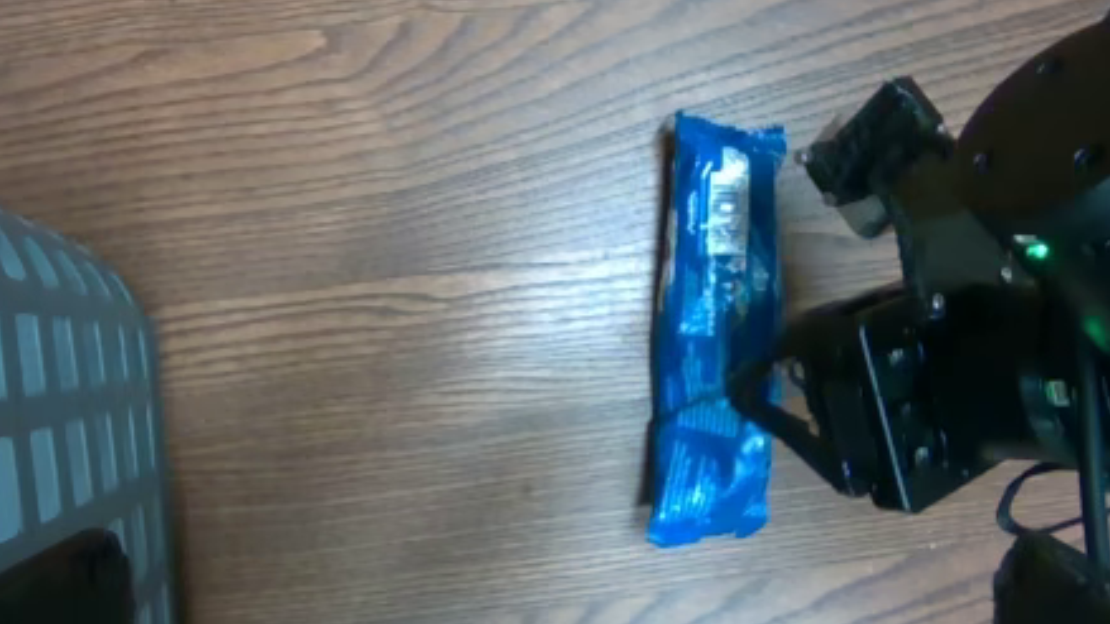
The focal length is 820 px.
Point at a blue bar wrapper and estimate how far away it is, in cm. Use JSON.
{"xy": [719, 301], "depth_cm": 36.7}
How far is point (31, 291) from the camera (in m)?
0.247
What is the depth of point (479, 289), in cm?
38.9
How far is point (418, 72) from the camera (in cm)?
39.4
